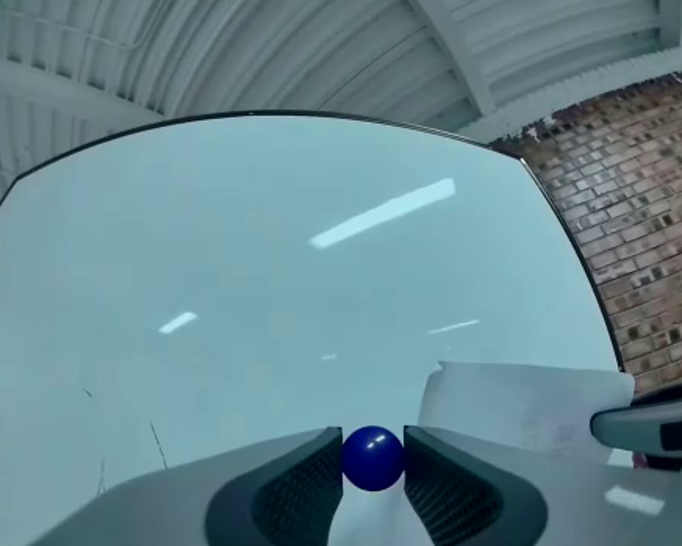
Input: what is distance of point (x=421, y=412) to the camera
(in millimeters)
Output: 170
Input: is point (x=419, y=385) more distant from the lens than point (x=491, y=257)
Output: no
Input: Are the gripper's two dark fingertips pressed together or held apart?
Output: Held slightly apart
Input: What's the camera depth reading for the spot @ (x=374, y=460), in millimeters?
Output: 87
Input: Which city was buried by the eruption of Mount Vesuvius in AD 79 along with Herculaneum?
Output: The Roman city of Pompeii was buried along with Herculaneum.
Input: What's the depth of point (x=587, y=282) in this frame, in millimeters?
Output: 284
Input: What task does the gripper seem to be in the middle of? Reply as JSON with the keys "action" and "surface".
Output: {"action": "holding a small round object", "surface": "glossy white board"}
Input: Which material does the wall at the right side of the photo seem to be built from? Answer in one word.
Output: Brick
